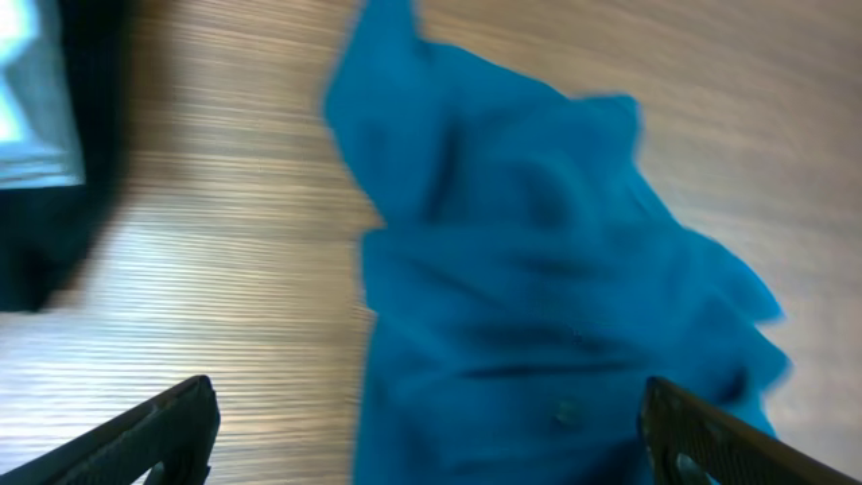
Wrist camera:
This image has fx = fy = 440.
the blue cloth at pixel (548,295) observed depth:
270 millimeters.
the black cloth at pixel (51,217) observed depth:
175 millimeters.
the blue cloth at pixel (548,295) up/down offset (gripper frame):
Down: 75 millimeters.
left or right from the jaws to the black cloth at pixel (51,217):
Left.
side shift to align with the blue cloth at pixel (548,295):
Right: 73 millimeters.
